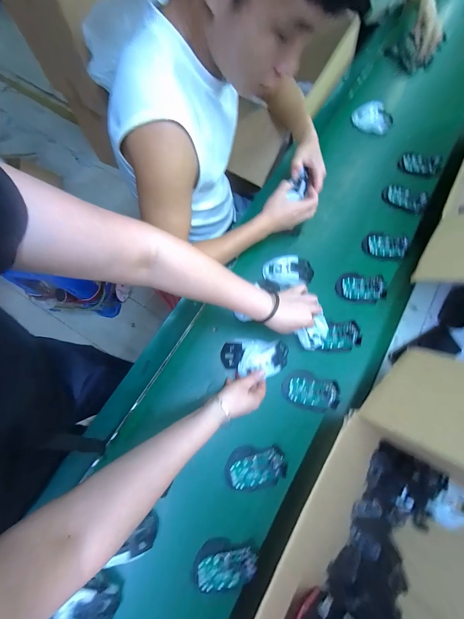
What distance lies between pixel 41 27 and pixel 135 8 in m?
0.506

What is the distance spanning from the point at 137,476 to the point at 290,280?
1.418 feet

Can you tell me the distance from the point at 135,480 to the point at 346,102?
3.454ft

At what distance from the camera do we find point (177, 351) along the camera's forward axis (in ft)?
1.783

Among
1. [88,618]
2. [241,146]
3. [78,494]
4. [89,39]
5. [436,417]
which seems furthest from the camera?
[89,39]

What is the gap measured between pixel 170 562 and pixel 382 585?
343mm

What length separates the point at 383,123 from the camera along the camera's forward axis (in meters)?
0.693

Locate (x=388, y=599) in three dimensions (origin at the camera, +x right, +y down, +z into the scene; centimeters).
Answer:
(24.0, 44.5, 35.9)

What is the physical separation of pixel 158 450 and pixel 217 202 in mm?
552

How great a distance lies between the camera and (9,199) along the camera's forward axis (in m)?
0.173

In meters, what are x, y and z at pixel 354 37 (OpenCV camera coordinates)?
(0.396, -0.882, 0.758)

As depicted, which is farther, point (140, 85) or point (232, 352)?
point (232, 352)

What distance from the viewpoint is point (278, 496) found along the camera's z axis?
432mm

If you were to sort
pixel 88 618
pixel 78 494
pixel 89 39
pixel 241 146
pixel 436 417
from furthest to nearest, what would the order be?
1. pixel 89 39
2. pixel 241 146
3. pixel 88 618
4. pixel 436 417
5. pixel 78 494

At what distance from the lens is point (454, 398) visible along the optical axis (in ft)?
1.062

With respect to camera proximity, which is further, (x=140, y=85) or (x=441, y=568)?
(x=441, y=568)

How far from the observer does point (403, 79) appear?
0.827 m

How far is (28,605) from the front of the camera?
18.6 cm

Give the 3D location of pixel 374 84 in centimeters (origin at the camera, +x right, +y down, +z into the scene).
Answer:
(49.0, -77.3, 80.2)

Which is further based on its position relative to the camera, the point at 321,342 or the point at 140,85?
the point at 321,342

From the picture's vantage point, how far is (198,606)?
0.389 m

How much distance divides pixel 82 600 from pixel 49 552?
27.8cm

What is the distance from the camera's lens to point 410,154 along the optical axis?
0.657 meters
